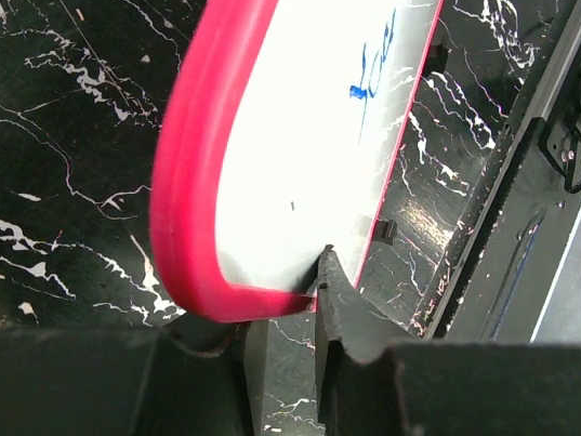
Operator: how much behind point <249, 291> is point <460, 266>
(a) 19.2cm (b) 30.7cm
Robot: b
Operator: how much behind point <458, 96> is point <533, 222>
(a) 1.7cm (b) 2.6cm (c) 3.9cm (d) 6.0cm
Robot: d
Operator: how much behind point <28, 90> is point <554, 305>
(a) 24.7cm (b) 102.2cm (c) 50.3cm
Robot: a
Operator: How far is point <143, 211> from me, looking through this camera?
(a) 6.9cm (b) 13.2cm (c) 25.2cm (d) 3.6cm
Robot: c
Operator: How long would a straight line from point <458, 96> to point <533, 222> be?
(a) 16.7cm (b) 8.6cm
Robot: a
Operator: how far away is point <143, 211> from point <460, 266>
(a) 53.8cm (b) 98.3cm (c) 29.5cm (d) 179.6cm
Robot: c
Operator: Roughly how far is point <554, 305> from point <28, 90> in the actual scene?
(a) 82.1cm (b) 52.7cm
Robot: b
